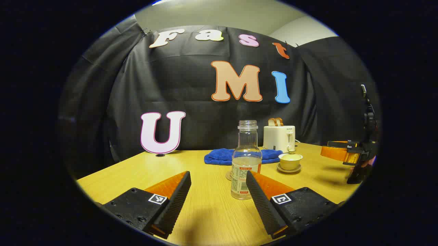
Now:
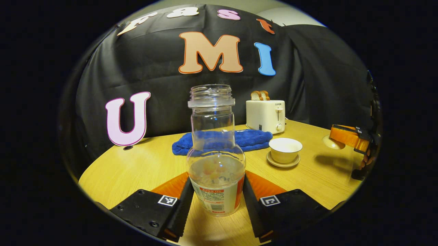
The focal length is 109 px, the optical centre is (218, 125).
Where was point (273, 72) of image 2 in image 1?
[288, 100]
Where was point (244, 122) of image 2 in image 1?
[261, 144]
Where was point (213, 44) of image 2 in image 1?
[239, 75]
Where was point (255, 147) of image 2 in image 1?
[268, 161]
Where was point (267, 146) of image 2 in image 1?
[277, 160]
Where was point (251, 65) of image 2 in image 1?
[269, 93]
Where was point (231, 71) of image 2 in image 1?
[253, 100]
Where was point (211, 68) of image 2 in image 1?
[237, 97]
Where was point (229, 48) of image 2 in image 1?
[251, 79]
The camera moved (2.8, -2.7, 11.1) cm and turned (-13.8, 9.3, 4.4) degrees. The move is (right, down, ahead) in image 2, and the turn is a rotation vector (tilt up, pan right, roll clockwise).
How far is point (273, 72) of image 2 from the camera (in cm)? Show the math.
Same point in image 1: (288, 100)
Lens distortion: too large to triangulate
Depth by eye ≈ 56.8 cm
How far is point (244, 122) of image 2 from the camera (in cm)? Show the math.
Same point in image 1: (261, 144)
Lens distortion: small
With the camera's turn undone = (261, 144) rotated by (13.8, -9.3, -4.4) degrees = (242, 115)
Shift in y = 115 - 122 = -7 px, too small to triangulate
Depth by eye ≈ 61.4 cm
